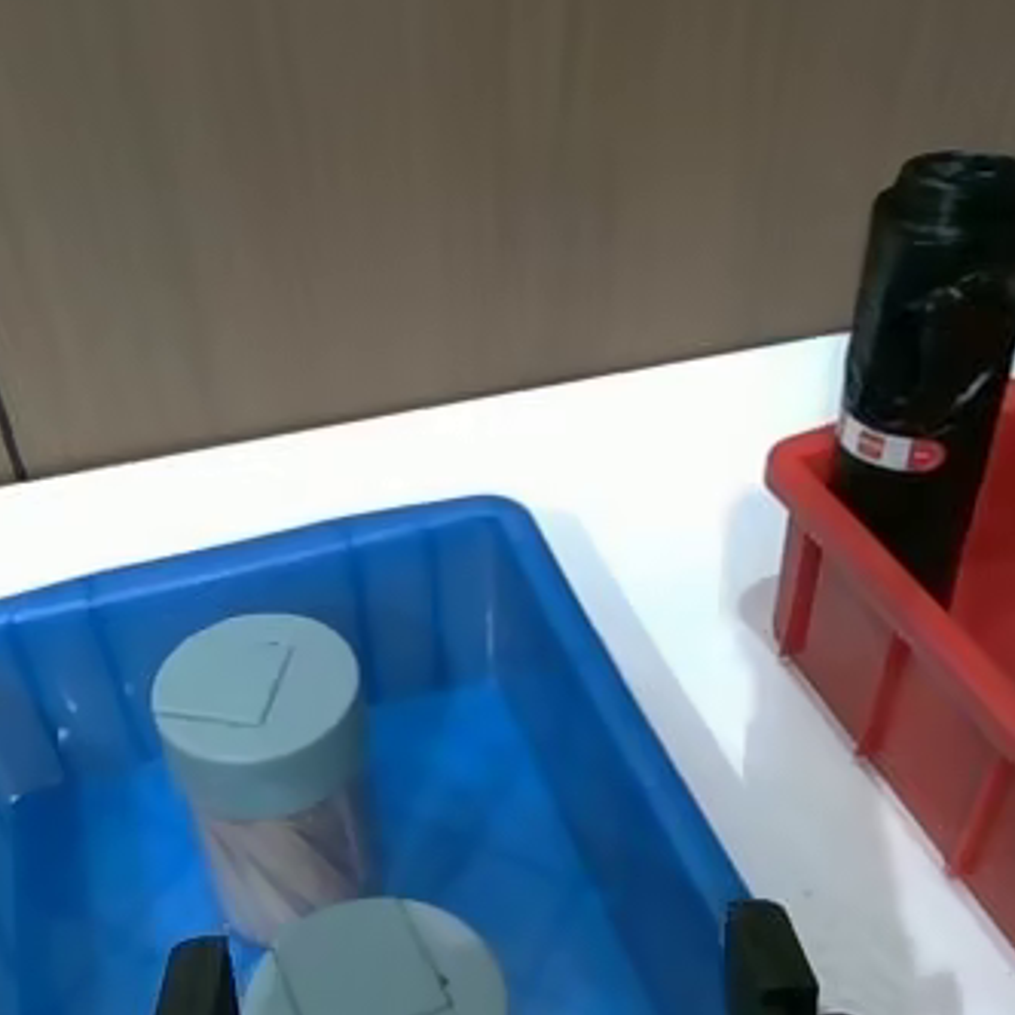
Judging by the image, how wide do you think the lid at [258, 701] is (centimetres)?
4.6

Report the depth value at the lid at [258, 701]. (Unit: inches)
10.9

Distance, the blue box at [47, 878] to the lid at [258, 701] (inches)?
4.3

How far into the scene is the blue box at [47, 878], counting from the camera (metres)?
0.341

